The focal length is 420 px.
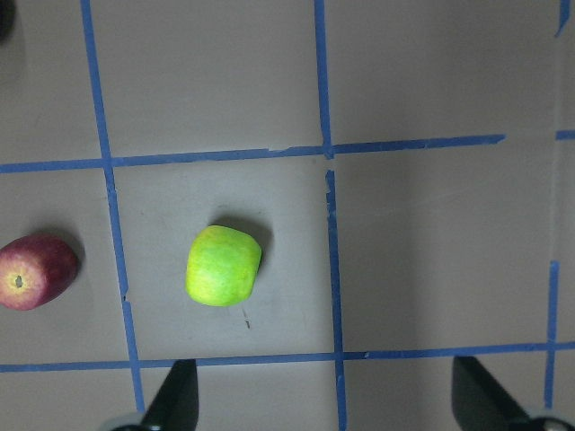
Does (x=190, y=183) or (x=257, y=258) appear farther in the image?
(x=190, y=183)

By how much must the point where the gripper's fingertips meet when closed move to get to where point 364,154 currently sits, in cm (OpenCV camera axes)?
(6.6, -12.3, 27.7)

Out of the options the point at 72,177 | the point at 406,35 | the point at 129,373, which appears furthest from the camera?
the point at 129,373

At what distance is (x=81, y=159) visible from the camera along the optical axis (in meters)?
0.45

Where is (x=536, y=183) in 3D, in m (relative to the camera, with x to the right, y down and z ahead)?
(0.259, -0.035, 0.437)

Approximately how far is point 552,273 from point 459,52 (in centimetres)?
25.8

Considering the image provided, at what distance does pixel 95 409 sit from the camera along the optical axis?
0.50m

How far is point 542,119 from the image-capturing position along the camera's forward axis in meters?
0.42

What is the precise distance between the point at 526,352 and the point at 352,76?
364 millimetres

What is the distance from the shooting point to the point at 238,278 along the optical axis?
39.3 cm

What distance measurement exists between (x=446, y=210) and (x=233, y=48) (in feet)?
0.92

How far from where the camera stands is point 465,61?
0.42 m

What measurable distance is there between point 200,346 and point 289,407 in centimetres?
12.9

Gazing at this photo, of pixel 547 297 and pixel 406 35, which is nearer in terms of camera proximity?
pixel 406 35

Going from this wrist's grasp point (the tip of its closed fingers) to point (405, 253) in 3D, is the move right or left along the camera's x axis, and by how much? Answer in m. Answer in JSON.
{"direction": "right", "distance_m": 0.114}

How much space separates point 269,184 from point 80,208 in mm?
211

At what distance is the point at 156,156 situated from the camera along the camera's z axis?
0.45m

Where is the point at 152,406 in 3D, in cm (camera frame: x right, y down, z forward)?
(-3.8, 5.2, 11.5)

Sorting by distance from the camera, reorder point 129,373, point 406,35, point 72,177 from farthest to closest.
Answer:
point 129,373 > point 72,177 > point 406,35

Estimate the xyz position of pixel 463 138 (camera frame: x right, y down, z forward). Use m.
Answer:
(0.179, -0.081, 0.430)

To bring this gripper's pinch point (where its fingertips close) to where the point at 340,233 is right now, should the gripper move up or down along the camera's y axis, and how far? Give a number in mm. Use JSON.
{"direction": "up", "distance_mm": 39}

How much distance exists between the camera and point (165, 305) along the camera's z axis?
1.565 feet

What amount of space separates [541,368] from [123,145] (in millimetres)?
529

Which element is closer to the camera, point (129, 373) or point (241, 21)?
point (241, 21)

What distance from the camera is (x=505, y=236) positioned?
44.8 centimetres

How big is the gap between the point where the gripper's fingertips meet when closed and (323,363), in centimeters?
34.2

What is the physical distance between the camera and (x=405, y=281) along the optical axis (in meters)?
0.46
